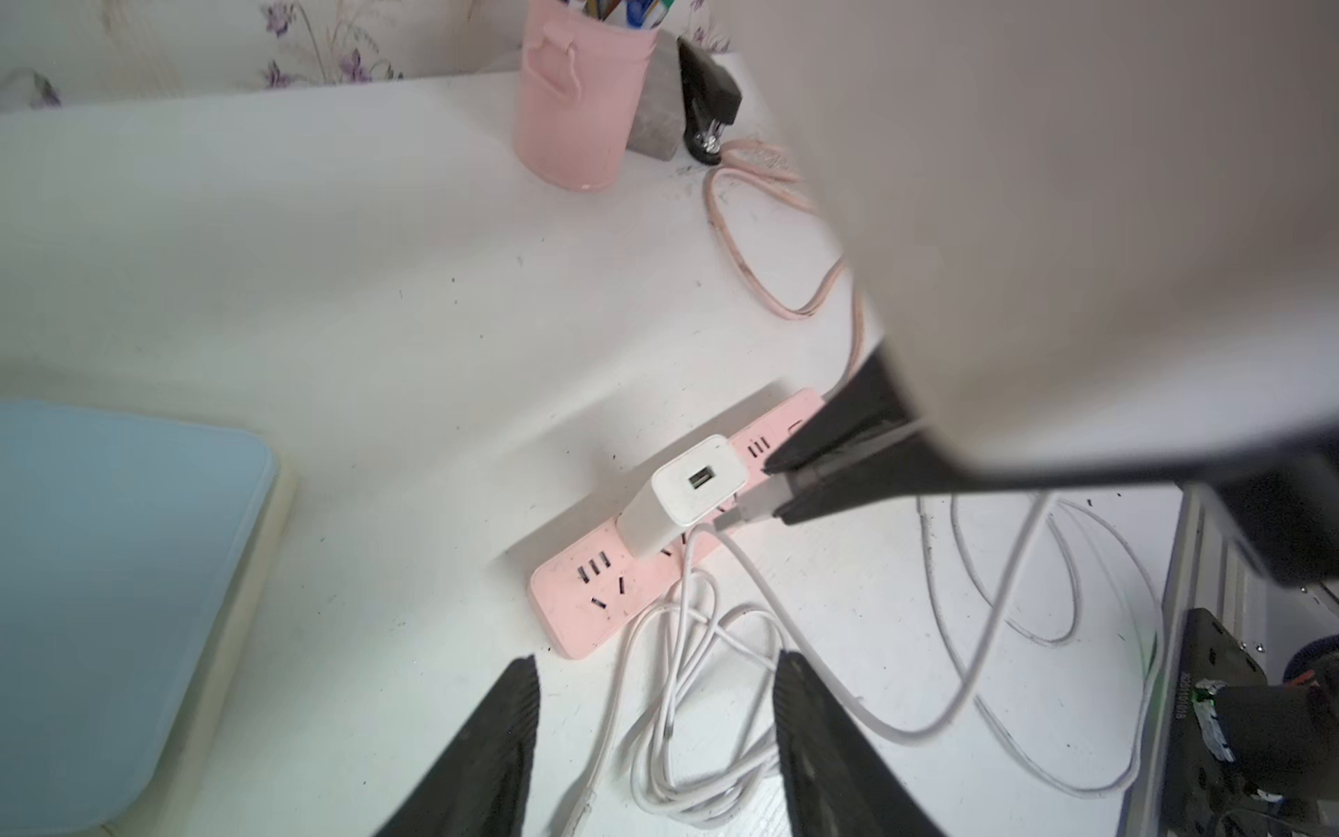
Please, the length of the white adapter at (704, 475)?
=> That's around 69 mm.
